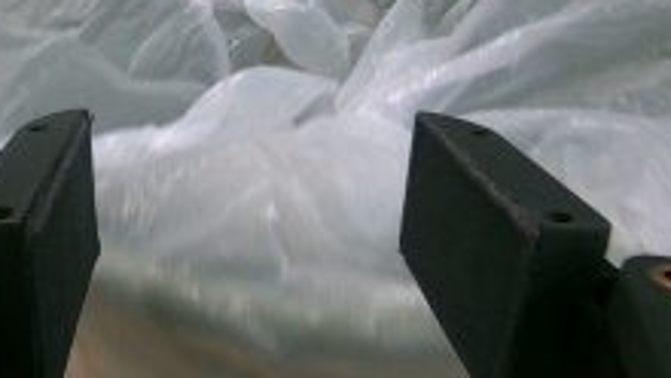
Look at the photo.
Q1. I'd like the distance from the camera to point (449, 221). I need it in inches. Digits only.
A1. 3.9

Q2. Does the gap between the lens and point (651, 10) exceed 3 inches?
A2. Yep

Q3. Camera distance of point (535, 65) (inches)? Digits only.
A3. 7.4

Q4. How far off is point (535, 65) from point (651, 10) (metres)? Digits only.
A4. 0.034

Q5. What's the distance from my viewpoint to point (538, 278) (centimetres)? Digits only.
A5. 8.3

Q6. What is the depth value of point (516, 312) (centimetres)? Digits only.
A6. 8.4

